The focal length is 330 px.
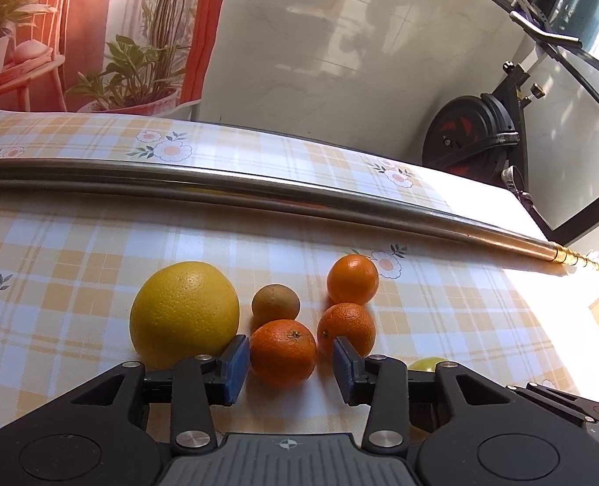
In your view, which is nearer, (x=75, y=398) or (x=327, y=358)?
(x=75, y=398)

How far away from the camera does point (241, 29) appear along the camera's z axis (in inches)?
40.02

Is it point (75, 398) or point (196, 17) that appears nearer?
point (75, 398)

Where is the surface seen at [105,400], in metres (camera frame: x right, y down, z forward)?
(-0.054, 0.043, 0.072)

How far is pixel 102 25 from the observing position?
556 millimetres

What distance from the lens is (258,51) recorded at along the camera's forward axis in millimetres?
1099

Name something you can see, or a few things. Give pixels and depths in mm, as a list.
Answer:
- long metal rod [252,184]: 254 mm
- brown kiwi [276,305]: 188 mm
- big yellow grapefruit [185,311]: 135 mm
- exercise bike [479,136]: 1044 mm

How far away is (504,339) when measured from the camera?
0.26 metres

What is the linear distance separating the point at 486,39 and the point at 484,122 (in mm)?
502

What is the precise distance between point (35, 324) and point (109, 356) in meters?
0.06

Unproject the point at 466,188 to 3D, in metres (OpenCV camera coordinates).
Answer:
(0.265, -0.090, 0.469)

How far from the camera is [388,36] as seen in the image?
1.11 m

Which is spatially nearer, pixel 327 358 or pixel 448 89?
pixel 327 358

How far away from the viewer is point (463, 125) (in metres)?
1.13

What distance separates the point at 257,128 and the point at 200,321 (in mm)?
1341

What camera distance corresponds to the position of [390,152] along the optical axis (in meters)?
1.54

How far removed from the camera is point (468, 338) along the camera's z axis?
24.6cm

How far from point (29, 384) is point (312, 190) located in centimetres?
24.8
